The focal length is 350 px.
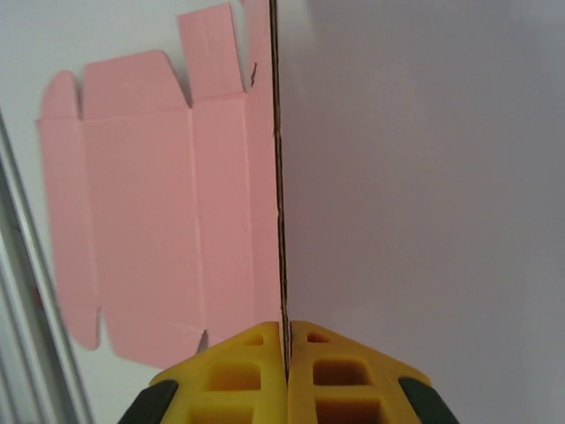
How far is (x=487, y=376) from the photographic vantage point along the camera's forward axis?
0.19m

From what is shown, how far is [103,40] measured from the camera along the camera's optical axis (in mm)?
242

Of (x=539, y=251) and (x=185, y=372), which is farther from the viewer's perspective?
(x=539, y=251)

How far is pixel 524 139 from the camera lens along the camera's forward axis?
0.18m

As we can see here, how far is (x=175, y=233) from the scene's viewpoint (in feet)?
0.63

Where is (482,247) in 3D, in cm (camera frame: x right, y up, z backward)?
(10.7, -2.0, -18.5)

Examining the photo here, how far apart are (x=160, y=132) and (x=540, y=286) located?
0.718ft

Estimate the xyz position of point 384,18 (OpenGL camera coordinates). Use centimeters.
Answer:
(5.6, 10.8, -19.1)

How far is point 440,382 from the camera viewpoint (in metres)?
0.19

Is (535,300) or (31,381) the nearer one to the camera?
(535,300)

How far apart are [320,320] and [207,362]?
0.15 meters

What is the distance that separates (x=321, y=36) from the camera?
201mm

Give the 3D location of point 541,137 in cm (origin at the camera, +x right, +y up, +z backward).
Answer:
(13.2, 3.8, -17.4)

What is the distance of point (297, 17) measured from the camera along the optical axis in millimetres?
204

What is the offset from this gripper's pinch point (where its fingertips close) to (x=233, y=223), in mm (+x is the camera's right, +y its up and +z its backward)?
(-27, 29, -87)

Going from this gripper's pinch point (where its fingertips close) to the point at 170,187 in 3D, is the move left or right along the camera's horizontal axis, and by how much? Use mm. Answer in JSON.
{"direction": "left", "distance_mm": 64}

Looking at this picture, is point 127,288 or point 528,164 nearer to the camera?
point 528,164

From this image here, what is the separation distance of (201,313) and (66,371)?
0.17 metres

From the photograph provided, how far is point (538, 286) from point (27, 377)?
1.220ft

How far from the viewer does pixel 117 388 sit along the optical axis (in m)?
0.26

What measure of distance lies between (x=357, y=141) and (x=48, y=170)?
0.22 m

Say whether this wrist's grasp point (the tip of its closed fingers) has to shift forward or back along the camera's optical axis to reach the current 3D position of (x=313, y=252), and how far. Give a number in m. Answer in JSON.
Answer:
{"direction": "forward", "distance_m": 0.116}

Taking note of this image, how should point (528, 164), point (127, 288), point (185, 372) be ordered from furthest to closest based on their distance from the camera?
1. point (127, 288)
2. point (528, 164)
3. point (185, 372)

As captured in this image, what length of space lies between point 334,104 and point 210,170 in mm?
82

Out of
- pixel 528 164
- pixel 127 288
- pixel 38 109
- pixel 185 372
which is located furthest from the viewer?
pixel 38 109

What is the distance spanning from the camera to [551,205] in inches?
6.88

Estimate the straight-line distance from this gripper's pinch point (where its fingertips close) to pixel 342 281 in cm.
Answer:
11.7
